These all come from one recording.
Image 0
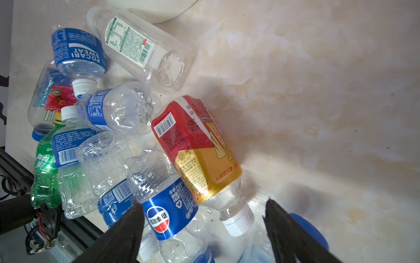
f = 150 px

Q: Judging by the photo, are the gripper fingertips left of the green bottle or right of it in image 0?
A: Right
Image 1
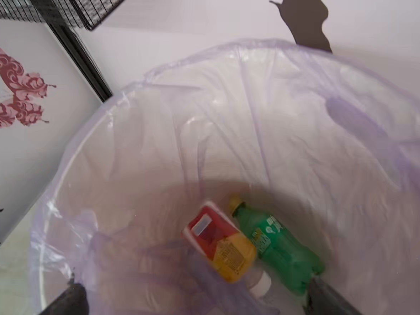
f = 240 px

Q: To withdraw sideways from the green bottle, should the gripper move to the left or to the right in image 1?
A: Left
